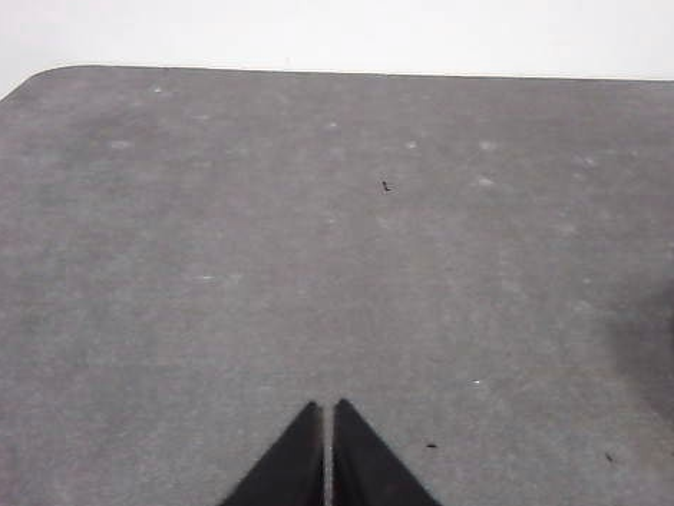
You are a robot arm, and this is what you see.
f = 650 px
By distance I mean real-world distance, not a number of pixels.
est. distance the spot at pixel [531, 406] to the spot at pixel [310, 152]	298 millimetres
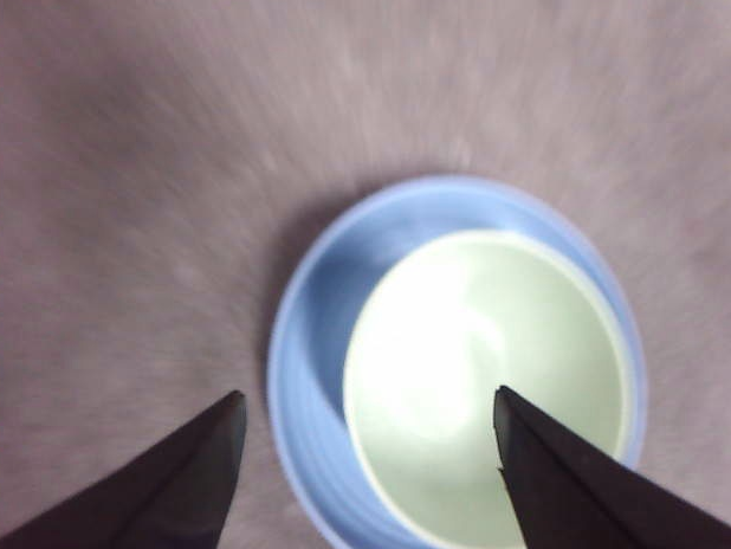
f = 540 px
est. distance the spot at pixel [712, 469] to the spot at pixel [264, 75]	354 millimetres
